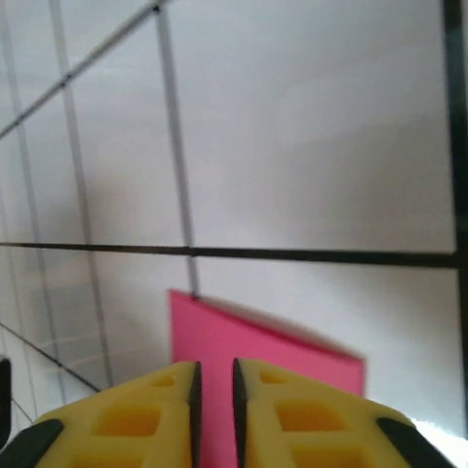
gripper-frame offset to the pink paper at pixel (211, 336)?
0.2 cm left, 3.4 cm down, 5.5 cm forward
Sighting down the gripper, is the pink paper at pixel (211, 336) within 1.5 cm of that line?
no
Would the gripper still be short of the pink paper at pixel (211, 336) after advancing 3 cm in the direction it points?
yes
